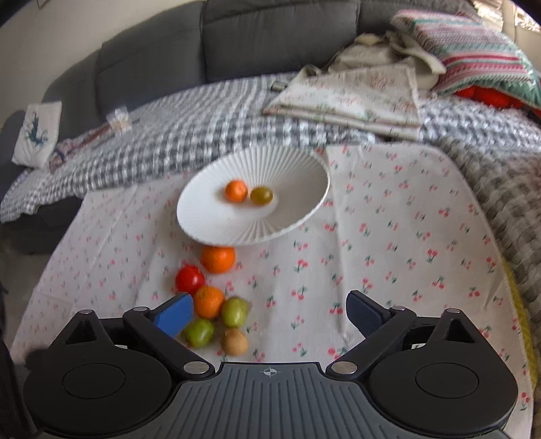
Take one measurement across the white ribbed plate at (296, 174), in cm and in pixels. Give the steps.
True span: about 21.2 cm
Edges: (178, 221), (327, 170)
Apparent span = sqrt((327 - 178)^2 + (221 - 170)^2) = 157 px
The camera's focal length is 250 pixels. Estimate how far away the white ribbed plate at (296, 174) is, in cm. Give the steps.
Distance from the camera = focal length * true span / apparent span = 250 * 21.2 / 157 = 33.8 cm
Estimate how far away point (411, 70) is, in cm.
40.1
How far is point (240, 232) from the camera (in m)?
0.314
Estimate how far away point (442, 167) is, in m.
0.307
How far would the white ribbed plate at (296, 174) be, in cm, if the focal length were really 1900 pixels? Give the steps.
Distance from the camera = focal length * true span / apparent span = 1900 * 21.2 / 157 = 256.6 cm
